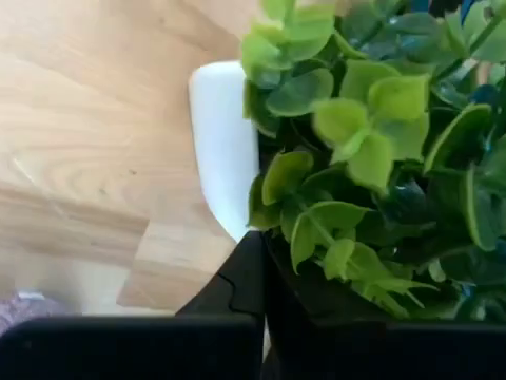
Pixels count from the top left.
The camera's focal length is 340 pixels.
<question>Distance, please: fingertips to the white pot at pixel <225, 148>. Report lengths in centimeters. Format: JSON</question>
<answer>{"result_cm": 6.1}</answer>
